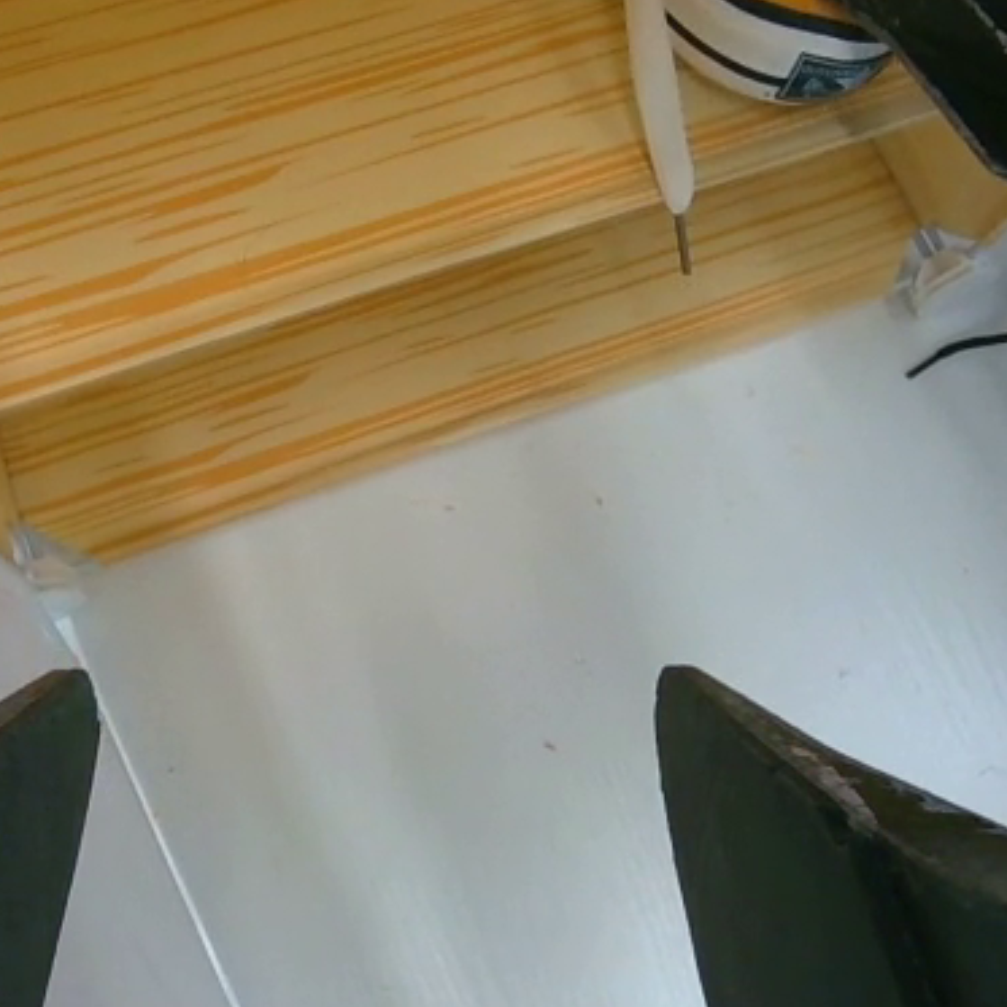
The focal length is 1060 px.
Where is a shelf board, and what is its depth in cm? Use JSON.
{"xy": [157, 457], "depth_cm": 42.7}
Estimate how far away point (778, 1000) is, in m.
0.098
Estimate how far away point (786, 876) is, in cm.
9.5
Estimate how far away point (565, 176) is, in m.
0.300
